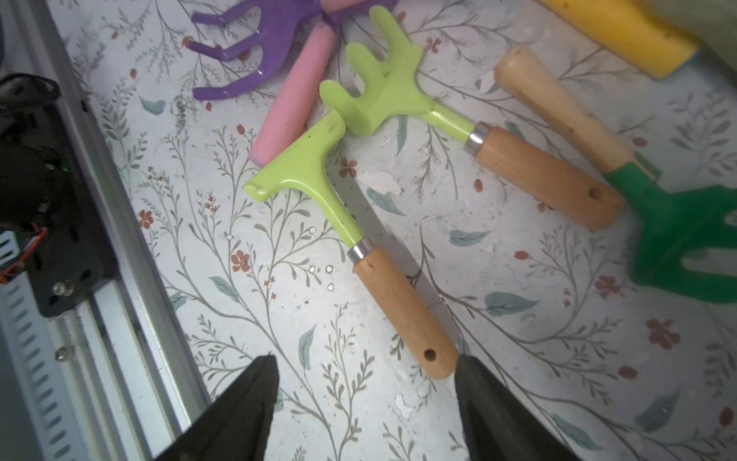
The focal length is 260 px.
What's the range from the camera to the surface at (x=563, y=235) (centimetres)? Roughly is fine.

16 cm.

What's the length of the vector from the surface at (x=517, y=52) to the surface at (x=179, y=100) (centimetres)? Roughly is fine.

26 cm.

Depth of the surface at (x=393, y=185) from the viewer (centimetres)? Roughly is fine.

19 cm.

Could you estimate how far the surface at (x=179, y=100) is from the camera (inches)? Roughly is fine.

9 in.

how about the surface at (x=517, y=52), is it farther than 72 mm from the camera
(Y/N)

Y.

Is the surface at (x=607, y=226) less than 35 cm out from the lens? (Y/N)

Y.

